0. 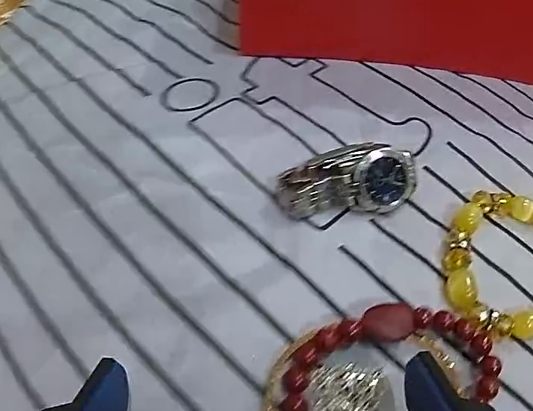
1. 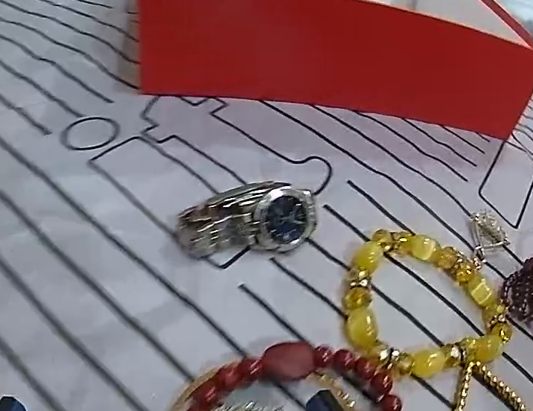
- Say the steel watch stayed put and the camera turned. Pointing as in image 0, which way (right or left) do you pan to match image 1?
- Right.
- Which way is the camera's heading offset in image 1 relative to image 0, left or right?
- Right.
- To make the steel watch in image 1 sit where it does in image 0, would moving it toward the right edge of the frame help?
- Yes.
